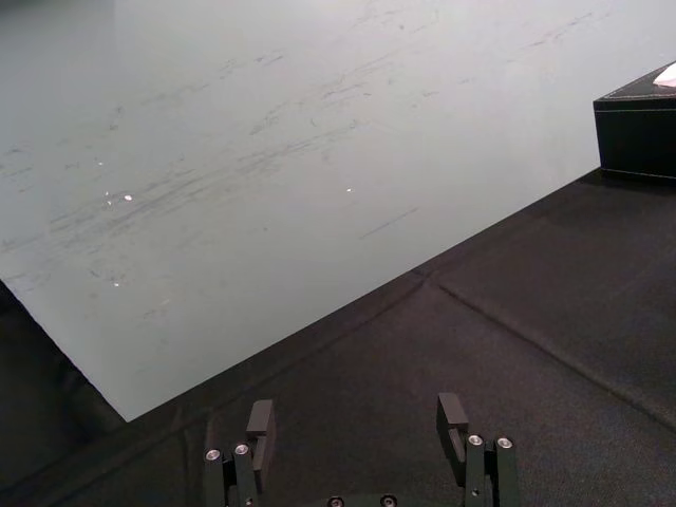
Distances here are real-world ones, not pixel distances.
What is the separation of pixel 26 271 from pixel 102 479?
326 millimetres

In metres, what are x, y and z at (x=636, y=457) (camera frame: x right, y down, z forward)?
(0.167, 0.116, 0.236)

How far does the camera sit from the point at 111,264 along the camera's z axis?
629 mm

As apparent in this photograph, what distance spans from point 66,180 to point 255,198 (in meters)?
0.26

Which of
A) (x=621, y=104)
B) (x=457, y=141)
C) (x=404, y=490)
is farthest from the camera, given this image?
(x=457, y=141)

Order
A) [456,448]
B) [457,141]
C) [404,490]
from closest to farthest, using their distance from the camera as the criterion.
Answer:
1. [456,448]
2. [404,490]
3. [457,141]

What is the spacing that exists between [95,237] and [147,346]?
194 millimetres

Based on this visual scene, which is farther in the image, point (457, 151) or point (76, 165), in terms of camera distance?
point (457, 151)

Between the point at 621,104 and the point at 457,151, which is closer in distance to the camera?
the point at 621,104

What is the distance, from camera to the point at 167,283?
661 mm

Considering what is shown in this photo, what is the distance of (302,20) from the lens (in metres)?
0.61

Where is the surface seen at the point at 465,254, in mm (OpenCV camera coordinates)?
(167, 0, 567)

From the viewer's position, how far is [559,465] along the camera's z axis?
0.842 ft

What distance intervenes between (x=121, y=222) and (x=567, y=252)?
0.60m

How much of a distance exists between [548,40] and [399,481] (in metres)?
0.77

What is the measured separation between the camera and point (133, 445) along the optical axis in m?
0.50

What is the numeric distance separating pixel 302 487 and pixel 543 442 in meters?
0.19

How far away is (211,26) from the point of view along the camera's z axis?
0.58 m

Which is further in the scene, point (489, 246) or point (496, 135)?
point (496, 135)

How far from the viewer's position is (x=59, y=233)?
60.0cm

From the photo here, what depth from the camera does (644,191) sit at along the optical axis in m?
0.49

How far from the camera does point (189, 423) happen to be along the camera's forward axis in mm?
497

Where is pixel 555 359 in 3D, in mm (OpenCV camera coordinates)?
(173, 86, 338)
